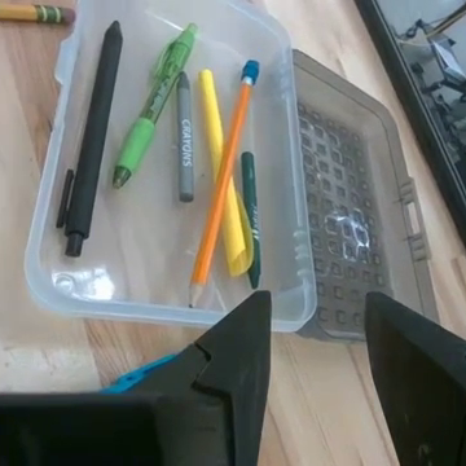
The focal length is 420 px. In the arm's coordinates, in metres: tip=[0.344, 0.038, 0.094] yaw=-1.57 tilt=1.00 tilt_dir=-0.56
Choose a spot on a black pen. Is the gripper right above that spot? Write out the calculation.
Black pen: at (75, 212)
Going straight down, the gripper lands at: (138, 358)
Offset right in the picture ~ -0.042 m
Offset up in the picture ~ 0.057 m
Picture right, in the arm's axes = (cos(yaw), sin(yaw)) = (cos(-1.57), sin(-1.57)) = (0.001, -1.000)
Picture up, in the arm's axes = (-sin(yaw), cos(yaw)) = (1.000, 0.001)
Move = offset right * picture right + offset up * picture up = -0.042 * (0.001, -1.000) + 0.057 * (1.000, 0.001) = (0.057, 0.042) m
New position = tip + move = (0.344, 0.038) + (0.057, 0.042) = (0.401, 0.080) m
Distance to move = sqrt(0.057**2 + 0.042**2) = 0.071 m
Lined up (within 0.02 m)? 0.071 >= 0.02, so no
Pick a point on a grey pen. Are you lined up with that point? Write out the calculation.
Grey pen: at (184, 96)
Going straight down, the gripper lands at: (138, 358)
Offset right in the picture ~ 0.002 m
Offset up in the picture ~ 0.152 m
Picture right, in the arm's axes = (cos(yaw), sin(yaw)) = (cos(-1.57), sin(-1.57)) = (0.001, -1.000)
Picture up, in the arm's axes = (-sin(yaw), cos(yaw)) = (1.000, 0.001)
Move = offset right * picture right + offset up * picture up = 0.002 * (0.001, -1.000) + 0.152 * (1.000, 0.001) = (0.152, -0.002) m
New position = tip + move = (0.344, 0.038) + (0.152, -0.002) = (0.496, 0.036) m
Distance to move = sqrt(0.152**2 + (-0.002)**2) = 0.152 m
Lined up (within 0.02 m)? 0.152 >= 0.02, so no
